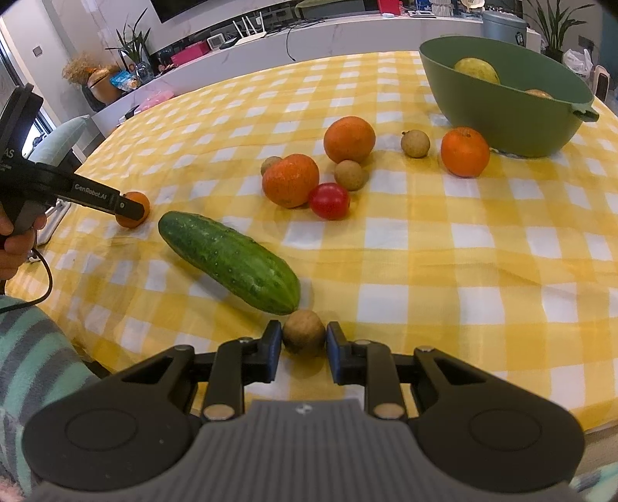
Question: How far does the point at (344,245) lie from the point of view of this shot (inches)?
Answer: 7.9 inches.

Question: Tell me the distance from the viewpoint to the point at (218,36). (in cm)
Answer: 148.4 centimeters.

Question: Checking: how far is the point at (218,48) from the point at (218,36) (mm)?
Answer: 89 millimeters.

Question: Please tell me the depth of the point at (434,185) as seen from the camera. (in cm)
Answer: 21.2 centimeters.

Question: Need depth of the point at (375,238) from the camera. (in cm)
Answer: 19.7 centimeters.

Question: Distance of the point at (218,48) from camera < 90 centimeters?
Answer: No.

